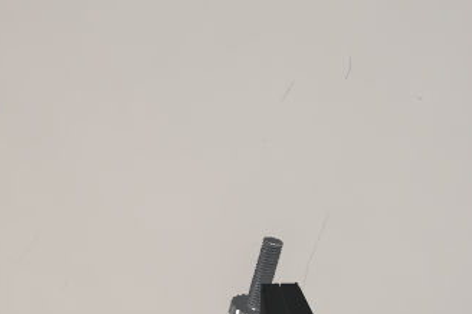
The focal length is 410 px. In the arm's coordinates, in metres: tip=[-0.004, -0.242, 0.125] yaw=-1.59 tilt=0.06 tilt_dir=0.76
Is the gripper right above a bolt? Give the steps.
Bolt: at (264, 274)
Going straight down, the gripper lands at: (268, 269)
Error right in the picture ≈ -0.002 m
Error up in the picture ≈ -0.002 m
Picture right, in the arm's axes = (cos(yaw), sin(yaw)) = (cos(-1.59), sin(-1.59)) = (-0.019, -1.000)
Picture up, in the arm's axes = (-sin(yaw), cos(yaw)) = (1.000, -0.019)
Move = error right × picture right + error up × picture up = -0.002 × (-0.019, -1.000) + (-0.002) × (1.000, -0.019) = (-0.002, 0.002) m
New position = tip + move = (-0.004, -0.242) + (-0.002, 0.002) = (-0.006, -0.240) m
Distance to move = √((-0.002)² + 0.002²) = 0.003 m
Lined up (within 0.02 m)? 0.003 < 0.02, so yes
